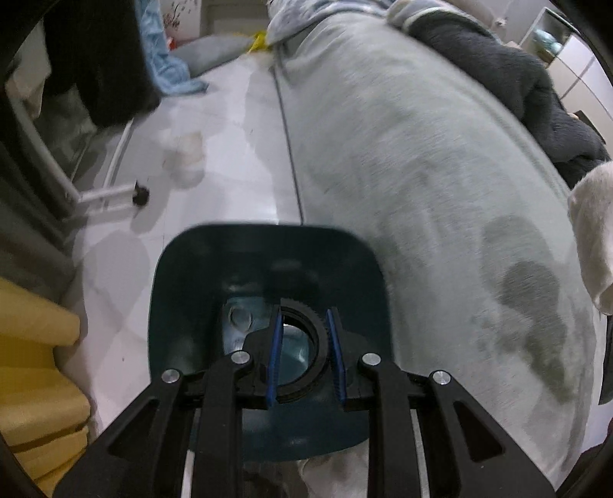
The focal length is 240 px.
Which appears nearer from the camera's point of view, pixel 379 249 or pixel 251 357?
pixel 251 357

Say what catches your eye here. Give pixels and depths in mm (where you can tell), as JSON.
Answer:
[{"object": "bed", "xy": [422, 172], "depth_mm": 174}, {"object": "floor", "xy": [184, 153], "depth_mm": 569}, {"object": "dark teal bin", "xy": [184, 276], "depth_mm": 232}, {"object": "black ring", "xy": [307, 345]}]

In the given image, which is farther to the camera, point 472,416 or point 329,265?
point 329,265

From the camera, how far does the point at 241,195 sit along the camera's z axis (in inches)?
21.90

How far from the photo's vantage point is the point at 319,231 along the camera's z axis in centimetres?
23.9

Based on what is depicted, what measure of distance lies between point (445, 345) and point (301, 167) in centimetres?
41.2

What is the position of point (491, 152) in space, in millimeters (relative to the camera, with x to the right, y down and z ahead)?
(156, -84, 136)

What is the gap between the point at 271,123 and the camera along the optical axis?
0.681 m

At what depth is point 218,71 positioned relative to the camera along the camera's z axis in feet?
2.524

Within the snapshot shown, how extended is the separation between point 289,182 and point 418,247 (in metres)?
0.483

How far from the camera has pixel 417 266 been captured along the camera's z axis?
7.02 inches

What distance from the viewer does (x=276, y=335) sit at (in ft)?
0.307

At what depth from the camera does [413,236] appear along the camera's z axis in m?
0.181

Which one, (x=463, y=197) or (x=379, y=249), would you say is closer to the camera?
(x=463, y=197)

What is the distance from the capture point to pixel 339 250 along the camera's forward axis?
26.3cm

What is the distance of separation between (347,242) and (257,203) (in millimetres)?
366

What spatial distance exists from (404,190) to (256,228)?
14.3cm

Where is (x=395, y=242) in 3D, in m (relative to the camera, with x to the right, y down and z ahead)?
(0.082, -0.010, 0.201)
